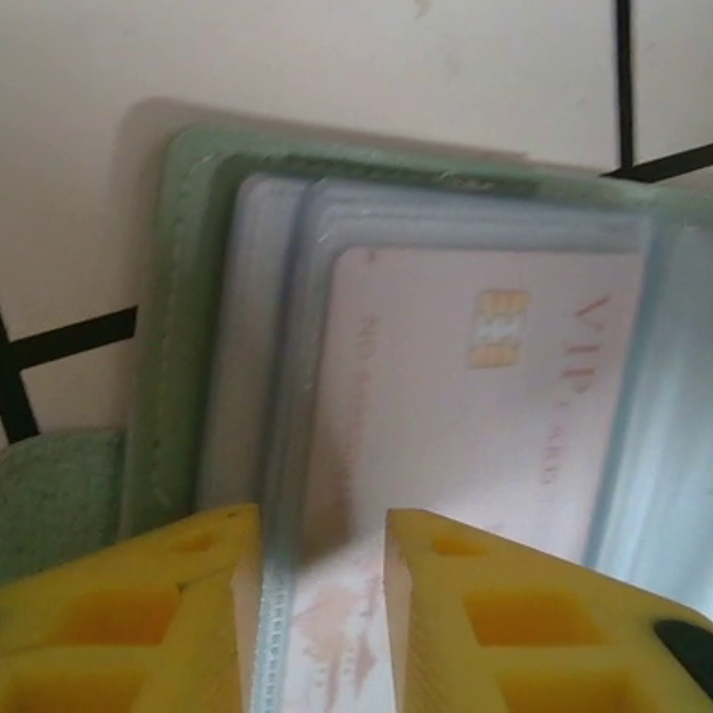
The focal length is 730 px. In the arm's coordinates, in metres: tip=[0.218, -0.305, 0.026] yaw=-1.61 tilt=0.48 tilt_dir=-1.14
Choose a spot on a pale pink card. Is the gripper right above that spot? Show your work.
Pale pink card: at (464, 385)
Going straight down, the gripper lands at: (308, 520)
Error right in the image ~ 0.024 m
Error up in the image ~ 0.015 m
Image right, in the arm's axes = (cos(yaw), sin(yaw)) = (cos(-1.61), sin(-1.61)) = (-0.039, -0.999)
Image up, in the arm's axes = (-sin(yaw), cos(yaw)) = (0.999, -0.039)
Move = error right * image right + error up * image up = 0.024 * (-0.039, -0.999) + 0.015 * (0.999, -0.039) = (0.014, -0.025) m
Goal = tip + move = (0.218, -0.305) + (0.014, -0.025) = (0.232, -0.330) m
Distance to move = sqrt(0.014**2 + (-0.025)**2) = 0.029 m
Lined up (within 0.02 m)? 0.029 >= 0.02, so no
